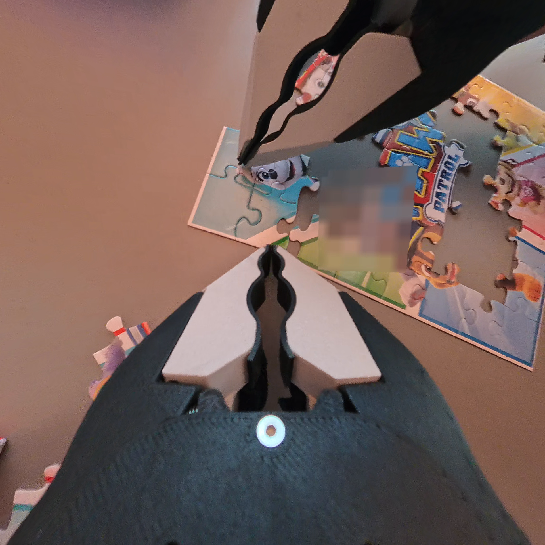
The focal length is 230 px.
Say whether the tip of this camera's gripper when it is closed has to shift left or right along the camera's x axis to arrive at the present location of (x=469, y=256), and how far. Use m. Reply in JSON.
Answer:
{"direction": "right", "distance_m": 0.155}

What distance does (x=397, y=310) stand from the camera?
16.4 cm

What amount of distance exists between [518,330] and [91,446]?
26.1cm

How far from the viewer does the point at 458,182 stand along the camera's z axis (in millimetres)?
189

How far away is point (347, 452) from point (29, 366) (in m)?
0.167

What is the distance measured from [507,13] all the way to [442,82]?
2.0cm

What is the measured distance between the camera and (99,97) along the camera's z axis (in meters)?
0.152

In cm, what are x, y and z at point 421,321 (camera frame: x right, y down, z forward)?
(10.7, 3.6, 16.5)

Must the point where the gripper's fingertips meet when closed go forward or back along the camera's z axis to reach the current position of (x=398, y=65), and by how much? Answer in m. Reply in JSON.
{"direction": "back", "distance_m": 0.062}

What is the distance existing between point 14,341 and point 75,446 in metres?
0.123

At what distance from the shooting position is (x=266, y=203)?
6.27 inches

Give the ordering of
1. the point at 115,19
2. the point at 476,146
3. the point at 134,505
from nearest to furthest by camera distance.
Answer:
the point at 134,505 < the point at 115,19 < the point at 476,146

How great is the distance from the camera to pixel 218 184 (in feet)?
0.511

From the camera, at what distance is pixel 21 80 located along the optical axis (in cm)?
14.5

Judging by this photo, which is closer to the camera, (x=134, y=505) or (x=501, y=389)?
(x=134, y=505)

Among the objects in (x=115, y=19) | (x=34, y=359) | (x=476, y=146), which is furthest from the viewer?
(x=476, y=146)

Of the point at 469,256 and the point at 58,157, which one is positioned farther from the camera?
the point at 469,256

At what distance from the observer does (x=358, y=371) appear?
0.213ft

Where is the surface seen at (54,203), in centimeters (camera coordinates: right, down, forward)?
(-13.1, -4.1, 13.8)

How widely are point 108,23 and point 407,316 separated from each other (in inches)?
11.64

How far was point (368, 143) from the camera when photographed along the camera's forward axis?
18.0 centimetres

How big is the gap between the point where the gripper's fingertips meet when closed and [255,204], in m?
0.034

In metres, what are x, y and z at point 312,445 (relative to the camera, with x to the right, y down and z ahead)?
(0.008, 0.035, 0.047)

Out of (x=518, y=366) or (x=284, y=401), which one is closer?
(x=284, y=401)

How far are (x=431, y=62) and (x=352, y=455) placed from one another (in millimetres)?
130

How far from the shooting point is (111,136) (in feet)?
0.490

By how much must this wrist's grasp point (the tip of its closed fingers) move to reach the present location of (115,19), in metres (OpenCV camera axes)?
(-0.111, -0.163, 0.010)
